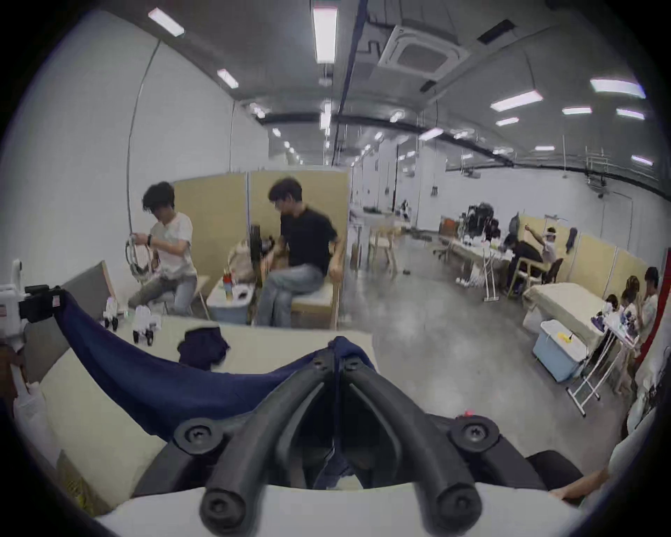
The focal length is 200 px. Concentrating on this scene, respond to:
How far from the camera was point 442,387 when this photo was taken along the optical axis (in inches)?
45.23

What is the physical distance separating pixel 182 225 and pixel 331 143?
614.6cm

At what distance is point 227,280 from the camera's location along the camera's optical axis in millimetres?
1748

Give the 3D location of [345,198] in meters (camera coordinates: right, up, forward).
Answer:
(0.087, 0.645, 1.761)

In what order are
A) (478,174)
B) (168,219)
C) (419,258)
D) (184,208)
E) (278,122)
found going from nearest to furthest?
(168,219) → (184,208) → (419,258) → (278,122) → (478,174)

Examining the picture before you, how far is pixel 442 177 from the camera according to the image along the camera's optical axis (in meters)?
6.402

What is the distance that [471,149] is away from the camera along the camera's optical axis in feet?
17.672

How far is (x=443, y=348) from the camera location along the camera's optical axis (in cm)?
155.3

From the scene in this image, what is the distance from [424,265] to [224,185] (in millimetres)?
3552

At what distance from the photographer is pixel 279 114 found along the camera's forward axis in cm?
480.1

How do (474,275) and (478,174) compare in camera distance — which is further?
(478,174)

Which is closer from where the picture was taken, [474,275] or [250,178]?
[250,178]

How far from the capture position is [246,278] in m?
1.838

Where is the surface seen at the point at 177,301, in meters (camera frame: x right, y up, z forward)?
(-1.162, -0.240, 1.148)

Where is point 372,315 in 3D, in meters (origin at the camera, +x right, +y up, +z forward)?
(0.390, -0.504, 2.072)

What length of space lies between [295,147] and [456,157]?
6.104 meters

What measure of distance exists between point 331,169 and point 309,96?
499.8cm

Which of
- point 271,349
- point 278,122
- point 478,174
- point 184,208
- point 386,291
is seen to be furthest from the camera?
point 478,174

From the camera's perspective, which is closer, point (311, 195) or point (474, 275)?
point (311, 195)

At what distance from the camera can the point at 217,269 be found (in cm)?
195.2

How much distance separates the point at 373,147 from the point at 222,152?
5217 mm

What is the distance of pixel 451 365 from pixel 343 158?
21.777 ft

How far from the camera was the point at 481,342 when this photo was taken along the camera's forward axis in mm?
1559
